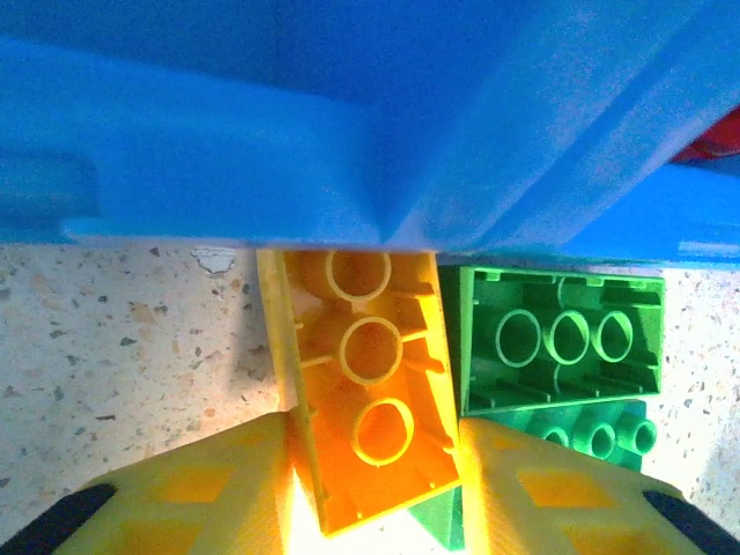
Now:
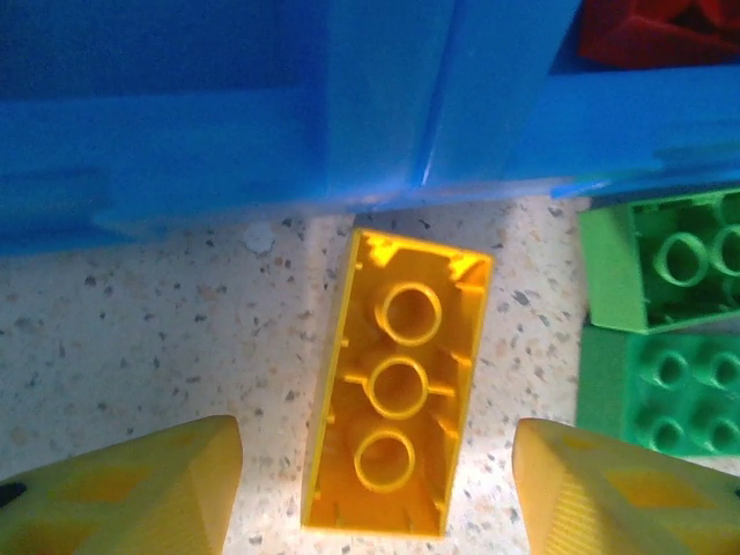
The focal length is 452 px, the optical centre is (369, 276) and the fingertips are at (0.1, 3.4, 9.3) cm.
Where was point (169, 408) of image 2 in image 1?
[67, 453]
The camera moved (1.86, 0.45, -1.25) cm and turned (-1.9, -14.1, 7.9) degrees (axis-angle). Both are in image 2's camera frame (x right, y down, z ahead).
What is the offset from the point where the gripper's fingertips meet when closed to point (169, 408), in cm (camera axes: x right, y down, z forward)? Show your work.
Match in image 1: (67, 453)
Lens distortion: small
With the camera's turn undone = (67, 453) rotated by (1.9, 14.1, -7.9) degrees = (232, 445)
Disparity in x = 232 - 169 = 63 px
Pixels from centre = 232 - 369 = -137 px
Depth = (focal length · move right - pixels from centre · move ahead) / disparity = (452 · 1.86 - (-137) · (-1.25)) / 63 = (840.72 - 171.25) / 63 = 669.47 / 63 = 10.6 cm
Right of the camera = (x - centre x) · depth / focal length = (169 - 369) · 10.6 / 452 = -4.7 cm
Down from the camera = (y - centre y) · depth / focal length = (408 - 276) · 10.6 / 452 = 3.1 cm
From the fingertips = (right, down, depth) - fingertips = (-4.7, 3.1, 10.6) - (0.1, 3.4, 9.3) = (-4.8, -0.3, 1.3) cm
Would the fingertips close on that exact spot? maybe
